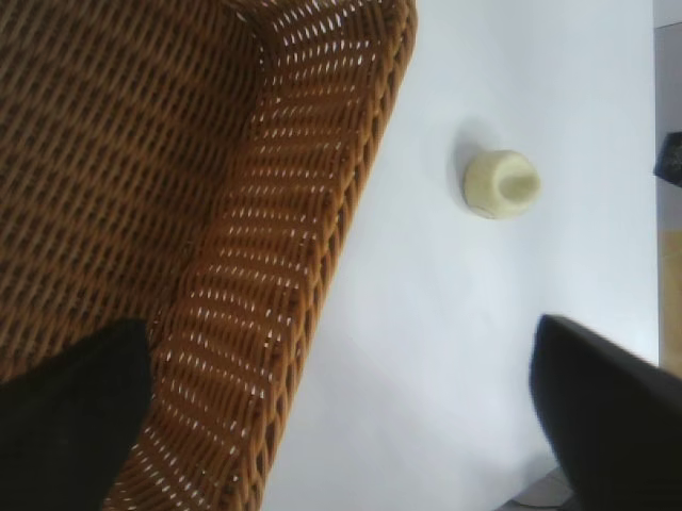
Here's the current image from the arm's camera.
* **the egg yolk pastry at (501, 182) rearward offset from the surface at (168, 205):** 133 mm.
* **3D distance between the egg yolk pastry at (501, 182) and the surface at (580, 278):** 200 mm.
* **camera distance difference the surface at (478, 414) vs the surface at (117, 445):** 358 mm.
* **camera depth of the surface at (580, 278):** 557 mm.
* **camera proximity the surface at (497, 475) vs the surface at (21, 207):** The surface at (21, 207).
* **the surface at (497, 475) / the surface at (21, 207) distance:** 427 mm.
